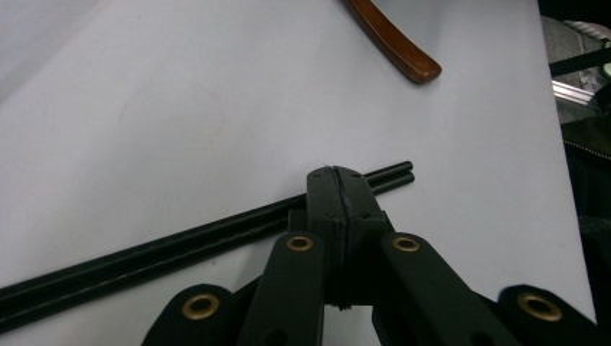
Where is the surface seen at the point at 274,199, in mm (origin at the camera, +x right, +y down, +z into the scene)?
(-11, 10, 115)

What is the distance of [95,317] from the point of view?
0.299 ft

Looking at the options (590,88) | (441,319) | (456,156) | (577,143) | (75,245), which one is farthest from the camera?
(590,88)

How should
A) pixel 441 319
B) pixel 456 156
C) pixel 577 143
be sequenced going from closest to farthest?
pixel 441 319, pixel 456 156, pixel 577 143

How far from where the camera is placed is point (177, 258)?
0.330 feet

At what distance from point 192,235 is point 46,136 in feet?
0.229

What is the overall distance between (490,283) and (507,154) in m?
0.060

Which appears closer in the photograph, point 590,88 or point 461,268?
point 461,268

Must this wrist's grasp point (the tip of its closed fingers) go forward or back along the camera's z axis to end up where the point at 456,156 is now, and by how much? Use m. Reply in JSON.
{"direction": "forward", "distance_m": 0.021}

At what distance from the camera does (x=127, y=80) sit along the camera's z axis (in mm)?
132

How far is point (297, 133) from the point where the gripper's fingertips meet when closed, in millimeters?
32

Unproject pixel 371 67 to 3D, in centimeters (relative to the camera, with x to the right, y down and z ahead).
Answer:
(3.2, -5.2, 15.4)

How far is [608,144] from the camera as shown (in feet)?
0.853

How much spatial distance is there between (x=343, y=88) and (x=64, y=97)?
4.60 inches

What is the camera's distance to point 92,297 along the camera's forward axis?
0.093m

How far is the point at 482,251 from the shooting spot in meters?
0.116

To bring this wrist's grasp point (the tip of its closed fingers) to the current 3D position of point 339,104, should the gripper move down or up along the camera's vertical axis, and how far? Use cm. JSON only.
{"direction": "up", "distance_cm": 3.8}

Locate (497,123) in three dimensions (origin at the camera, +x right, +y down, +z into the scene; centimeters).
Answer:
(9.1, -2.4, 14.7)

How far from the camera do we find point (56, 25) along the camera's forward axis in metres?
0.142

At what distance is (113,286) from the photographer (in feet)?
0.313

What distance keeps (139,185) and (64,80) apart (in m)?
0.061

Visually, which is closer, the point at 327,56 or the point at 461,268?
the point at 461,268

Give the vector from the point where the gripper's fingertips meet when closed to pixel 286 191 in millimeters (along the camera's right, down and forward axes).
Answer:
(-17, -1, 4)

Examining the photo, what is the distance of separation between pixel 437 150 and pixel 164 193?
0.111 m

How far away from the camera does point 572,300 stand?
11.1cm

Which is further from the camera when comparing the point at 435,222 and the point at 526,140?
the point at 526,140

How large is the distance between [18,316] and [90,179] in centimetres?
4.5
